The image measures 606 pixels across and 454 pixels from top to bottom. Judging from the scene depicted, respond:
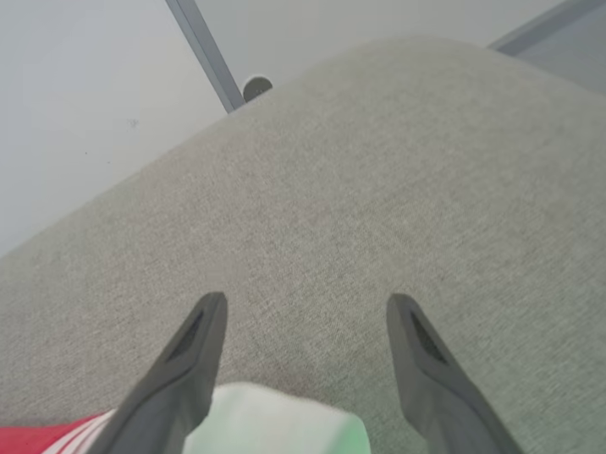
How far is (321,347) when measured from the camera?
0.191 m

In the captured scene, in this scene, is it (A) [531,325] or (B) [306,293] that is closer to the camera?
(A) [531,325]

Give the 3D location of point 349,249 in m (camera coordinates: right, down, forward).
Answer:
(0.025, 0.013, 0.226)

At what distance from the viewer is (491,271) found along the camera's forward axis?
192 millimetres

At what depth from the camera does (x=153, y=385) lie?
0.252 feet

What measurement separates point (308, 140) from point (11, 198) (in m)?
0.358

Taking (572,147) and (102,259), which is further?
(102,259)

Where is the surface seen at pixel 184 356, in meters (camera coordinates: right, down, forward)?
(-0.024, 0.027, 0.085)

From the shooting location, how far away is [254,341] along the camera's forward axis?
204 mm

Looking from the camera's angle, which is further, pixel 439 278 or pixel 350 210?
pixel 350 210

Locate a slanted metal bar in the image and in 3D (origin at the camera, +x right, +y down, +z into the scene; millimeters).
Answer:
(184, 13), at (-123, -221, 433)

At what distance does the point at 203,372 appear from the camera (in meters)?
0.086

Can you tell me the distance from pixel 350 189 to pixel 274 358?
114mm

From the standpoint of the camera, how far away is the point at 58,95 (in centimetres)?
42.0

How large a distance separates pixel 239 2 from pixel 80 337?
0.398 m

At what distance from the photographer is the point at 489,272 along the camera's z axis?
19.2cm

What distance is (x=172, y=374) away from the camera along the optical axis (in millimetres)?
80

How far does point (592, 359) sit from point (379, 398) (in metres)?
0.081
